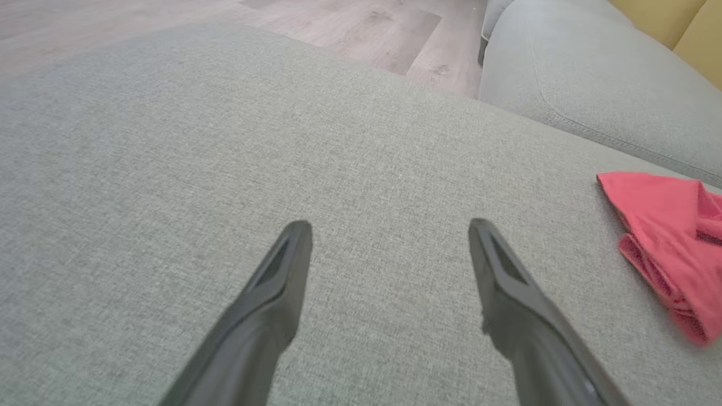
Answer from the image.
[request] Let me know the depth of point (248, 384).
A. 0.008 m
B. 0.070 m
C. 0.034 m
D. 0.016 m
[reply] B
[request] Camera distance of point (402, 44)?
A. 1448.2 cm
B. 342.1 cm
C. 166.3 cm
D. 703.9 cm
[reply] C
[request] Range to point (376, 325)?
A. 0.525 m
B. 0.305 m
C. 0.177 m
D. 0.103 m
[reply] C
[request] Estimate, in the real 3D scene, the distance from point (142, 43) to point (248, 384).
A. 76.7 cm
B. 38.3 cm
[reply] B
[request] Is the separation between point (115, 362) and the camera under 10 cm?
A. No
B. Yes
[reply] A
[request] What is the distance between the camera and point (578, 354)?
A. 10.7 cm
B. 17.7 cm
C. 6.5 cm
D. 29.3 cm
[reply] C
